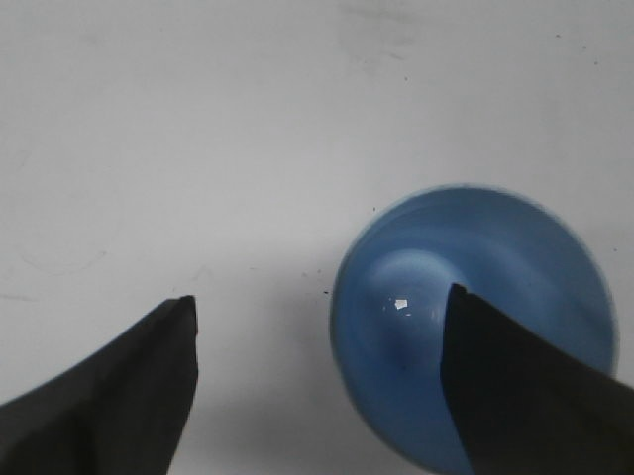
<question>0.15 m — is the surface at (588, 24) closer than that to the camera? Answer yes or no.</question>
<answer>No</answer>
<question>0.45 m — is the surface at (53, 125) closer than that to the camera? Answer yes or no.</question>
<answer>Yes</answer>
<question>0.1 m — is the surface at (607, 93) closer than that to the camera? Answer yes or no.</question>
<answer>No</answer>
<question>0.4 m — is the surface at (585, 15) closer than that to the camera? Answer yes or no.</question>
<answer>Yes</answer>
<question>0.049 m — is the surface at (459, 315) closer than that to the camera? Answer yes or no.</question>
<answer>No</answer>
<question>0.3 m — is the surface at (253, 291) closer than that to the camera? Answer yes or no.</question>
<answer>Yes</answer>
